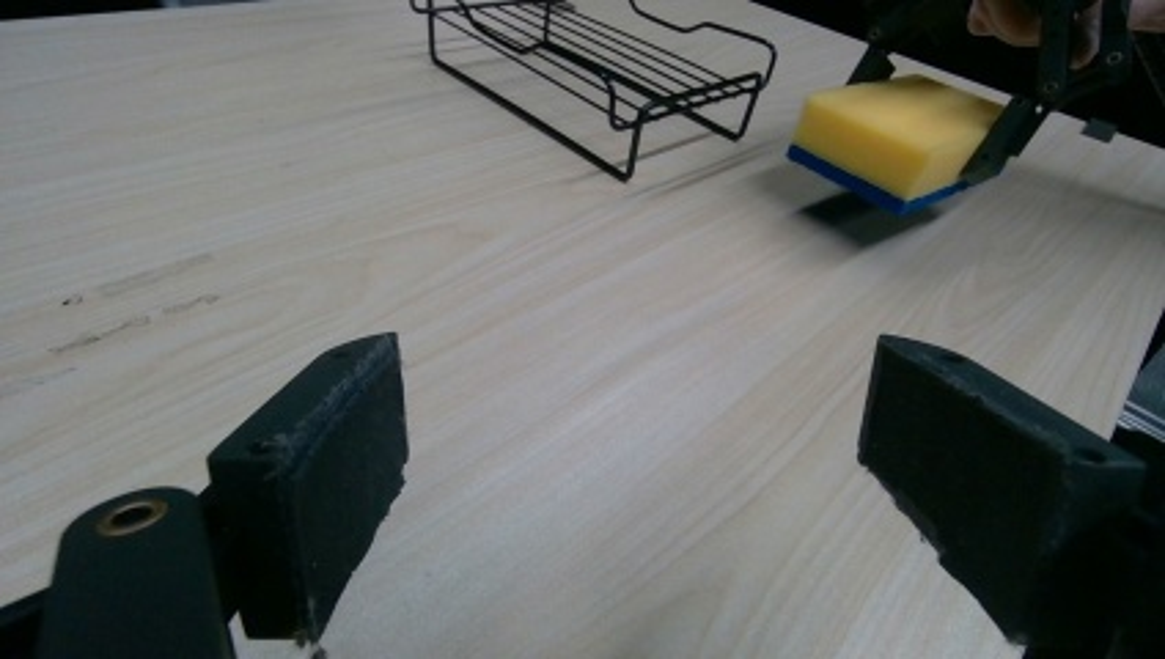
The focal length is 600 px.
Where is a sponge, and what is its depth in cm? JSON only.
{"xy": [888, 135], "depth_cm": 26.3}
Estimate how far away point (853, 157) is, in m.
0.28
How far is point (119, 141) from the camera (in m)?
0.30
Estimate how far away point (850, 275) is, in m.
0.29
